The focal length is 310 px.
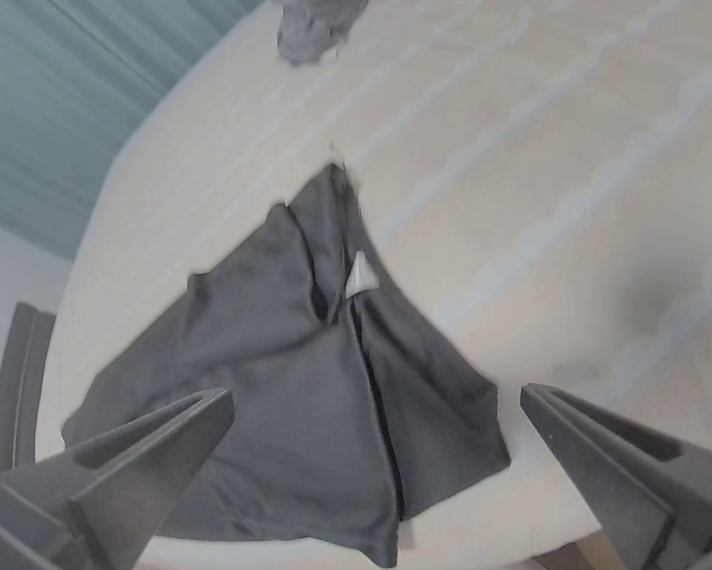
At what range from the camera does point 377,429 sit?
6.14 inches

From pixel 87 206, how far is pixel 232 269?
221.3 centimetres

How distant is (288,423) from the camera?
184mm

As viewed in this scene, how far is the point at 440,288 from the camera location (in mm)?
173

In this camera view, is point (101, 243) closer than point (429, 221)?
No

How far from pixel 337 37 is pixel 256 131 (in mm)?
166

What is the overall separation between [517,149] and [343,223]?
4.98 inches

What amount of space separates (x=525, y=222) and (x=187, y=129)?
2.225ft

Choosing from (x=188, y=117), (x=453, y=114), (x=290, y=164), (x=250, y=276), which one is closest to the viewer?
(x=453, y=114)

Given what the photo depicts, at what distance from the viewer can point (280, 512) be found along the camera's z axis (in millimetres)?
167

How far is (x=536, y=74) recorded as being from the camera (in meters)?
0.17

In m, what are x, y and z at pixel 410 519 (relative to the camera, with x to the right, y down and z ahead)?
(0.026, 0.120, 0.141)

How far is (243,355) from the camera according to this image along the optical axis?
0.23 metres

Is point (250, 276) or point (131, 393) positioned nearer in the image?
point (250, 276)

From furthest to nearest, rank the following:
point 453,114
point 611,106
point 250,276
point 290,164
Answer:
point 290,164
point 250,276
point 453,114
point 611,106

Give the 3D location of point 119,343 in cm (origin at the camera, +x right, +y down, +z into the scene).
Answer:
(-34.1, 9.5, 39.3)

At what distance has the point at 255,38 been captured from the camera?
1.936ft

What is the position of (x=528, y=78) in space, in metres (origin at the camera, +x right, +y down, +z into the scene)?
(0.125, -0.145, 0.175)

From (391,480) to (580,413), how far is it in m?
0.11

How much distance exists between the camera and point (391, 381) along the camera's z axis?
161mm

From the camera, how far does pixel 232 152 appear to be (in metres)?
0.38

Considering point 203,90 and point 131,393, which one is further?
point 203,90
